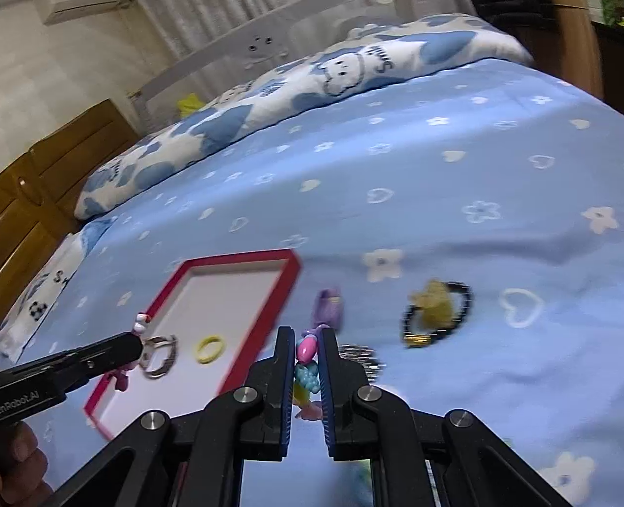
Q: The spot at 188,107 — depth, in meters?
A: The spot at 188,107 sits about 1.573 m away.
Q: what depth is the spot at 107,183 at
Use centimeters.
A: Close to 118.5 cm.
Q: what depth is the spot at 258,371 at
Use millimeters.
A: Estimated at 92 mm.
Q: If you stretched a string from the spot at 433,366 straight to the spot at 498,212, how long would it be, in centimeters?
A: Close to 19.8 cm.
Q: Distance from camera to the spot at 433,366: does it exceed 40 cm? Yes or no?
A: No
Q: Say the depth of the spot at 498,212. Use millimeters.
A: The depth is 293 mm.
